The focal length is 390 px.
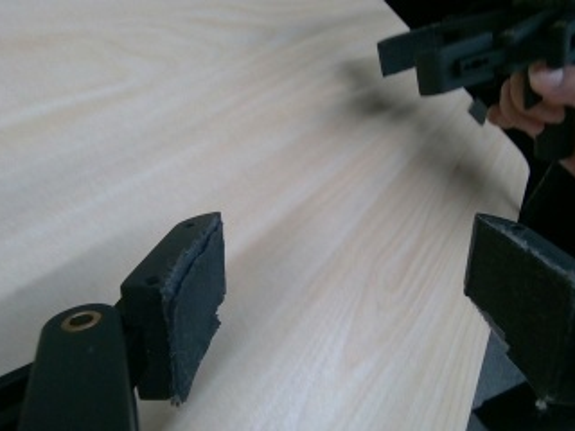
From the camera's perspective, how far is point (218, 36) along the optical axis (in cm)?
23.2

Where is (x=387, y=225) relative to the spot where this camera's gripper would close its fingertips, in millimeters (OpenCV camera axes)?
(42, -2, 113)

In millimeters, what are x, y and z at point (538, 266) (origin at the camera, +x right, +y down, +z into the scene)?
(48, 10, 72)

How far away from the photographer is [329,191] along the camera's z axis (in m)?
0.214

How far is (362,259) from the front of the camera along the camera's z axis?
0.659ft

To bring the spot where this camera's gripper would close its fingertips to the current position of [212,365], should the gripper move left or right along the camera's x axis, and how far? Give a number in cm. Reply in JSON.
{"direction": "left", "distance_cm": 4.3}

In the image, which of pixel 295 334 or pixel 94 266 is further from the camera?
pixel 295 334

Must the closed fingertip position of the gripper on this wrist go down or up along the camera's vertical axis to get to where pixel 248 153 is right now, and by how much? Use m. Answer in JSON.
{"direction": "up", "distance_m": 0.039}

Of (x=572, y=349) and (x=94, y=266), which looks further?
(x=94, y=266)

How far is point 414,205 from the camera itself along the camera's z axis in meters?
0.249

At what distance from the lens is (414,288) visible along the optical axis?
210mm

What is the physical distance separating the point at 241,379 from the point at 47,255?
0.252 feet

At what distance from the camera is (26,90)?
0.508ft

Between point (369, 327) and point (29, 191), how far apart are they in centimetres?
14.7

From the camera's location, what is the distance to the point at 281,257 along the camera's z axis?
0.577 feet

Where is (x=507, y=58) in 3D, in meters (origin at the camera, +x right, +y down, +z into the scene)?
(0.115, -0.082, 0.195)

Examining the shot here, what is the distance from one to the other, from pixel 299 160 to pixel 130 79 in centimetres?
9.0

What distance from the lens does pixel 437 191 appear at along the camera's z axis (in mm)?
274

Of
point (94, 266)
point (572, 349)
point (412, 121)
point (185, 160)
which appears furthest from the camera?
point (412, 121)

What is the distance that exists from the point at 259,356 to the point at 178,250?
3.24 inches

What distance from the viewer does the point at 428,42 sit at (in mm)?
256

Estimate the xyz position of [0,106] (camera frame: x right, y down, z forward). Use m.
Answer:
(-0.103, -0.039, 0.147)

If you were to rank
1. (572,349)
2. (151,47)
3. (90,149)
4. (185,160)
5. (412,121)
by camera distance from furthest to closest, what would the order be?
(412,121) → (151,47) → (185,160) → (90,149) → (572,349)

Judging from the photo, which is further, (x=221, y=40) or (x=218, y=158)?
(x=221, y=40)

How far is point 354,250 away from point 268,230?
50 mm

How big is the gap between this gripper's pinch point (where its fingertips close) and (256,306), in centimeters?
6.1

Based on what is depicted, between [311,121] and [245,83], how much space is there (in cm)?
4.5
